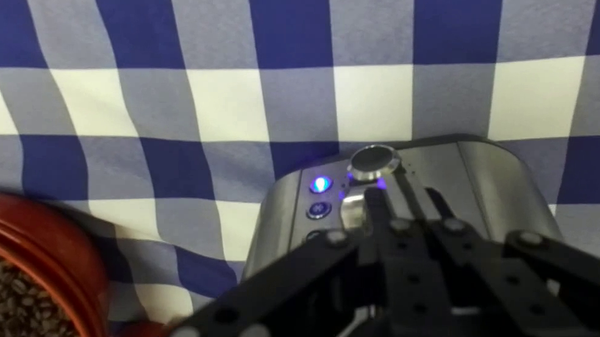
i need the depth for the point at (186, 143)
(Unit: mm) Number only.

270

What's the camera depth reading for the point at (246, 80), in mm? Number only.

244

From this vantage point, how far off is the point at (210, 45), in mm? Number only.

238

Which one is less deep in the scene, the point at (356, 172) or the point at (579, 180)?

point at (356, 172)

At what distance from the camera does the point at (147, 134) appear, in mm? Number only.

273

Is it more than 200 millimetres from the camera to the point at (180, 116)?

Yes

Could you tell me how far apart the point at (147, 134) and the point at (246, 80) really are, in mm? Number only.

74

Can you estimate how far the point at (356, 172) is from the point at (579, 180), in mm? Number only.

131

